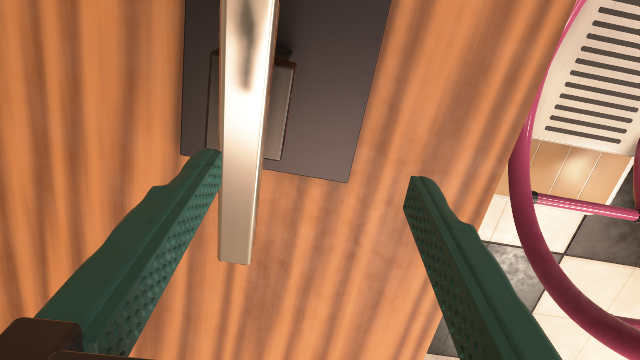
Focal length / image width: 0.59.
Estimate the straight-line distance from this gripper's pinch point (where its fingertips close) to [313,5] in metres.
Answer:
0.252

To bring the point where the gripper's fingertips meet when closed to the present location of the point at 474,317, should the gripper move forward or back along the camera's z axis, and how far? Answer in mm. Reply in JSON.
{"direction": "back", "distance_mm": 72}

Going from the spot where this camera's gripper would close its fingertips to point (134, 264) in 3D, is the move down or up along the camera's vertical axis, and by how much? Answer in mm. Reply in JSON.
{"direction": "down", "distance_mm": 20}

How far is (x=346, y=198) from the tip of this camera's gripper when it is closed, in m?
0.301

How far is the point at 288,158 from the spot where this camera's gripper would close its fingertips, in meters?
0.260

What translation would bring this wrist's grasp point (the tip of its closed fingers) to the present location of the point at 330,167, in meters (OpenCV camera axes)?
(0.014, -0.014, 0.261)

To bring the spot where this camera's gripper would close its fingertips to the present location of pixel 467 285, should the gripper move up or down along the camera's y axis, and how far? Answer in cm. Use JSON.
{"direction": "down", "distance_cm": 2.8}

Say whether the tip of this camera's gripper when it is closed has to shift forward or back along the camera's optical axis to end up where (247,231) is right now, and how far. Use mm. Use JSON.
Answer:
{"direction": "forward", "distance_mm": 82}

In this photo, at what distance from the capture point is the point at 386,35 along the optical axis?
1.271 feet

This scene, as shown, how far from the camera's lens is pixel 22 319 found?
70 millimetres

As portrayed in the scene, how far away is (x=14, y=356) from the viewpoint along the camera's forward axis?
0.064 metres

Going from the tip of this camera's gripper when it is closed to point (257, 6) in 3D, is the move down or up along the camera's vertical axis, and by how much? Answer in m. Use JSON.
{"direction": "up", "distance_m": 0.073}

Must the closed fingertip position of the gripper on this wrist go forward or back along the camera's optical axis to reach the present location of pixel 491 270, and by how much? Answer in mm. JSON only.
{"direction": "back", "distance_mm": 59}

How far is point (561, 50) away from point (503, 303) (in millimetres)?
1012

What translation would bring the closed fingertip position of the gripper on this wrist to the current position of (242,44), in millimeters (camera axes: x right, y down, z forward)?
(-32, -60, 3)

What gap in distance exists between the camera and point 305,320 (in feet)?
1.804

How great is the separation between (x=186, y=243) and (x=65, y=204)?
440 millimetres

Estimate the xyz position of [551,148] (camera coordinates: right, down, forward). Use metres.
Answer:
(0.654, -0.089, 1.086)

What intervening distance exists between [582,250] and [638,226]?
0.204 metres

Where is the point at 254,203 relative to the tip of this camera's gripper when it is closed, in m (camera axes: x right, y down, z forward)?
(-0.038, 0.014, 0.066)
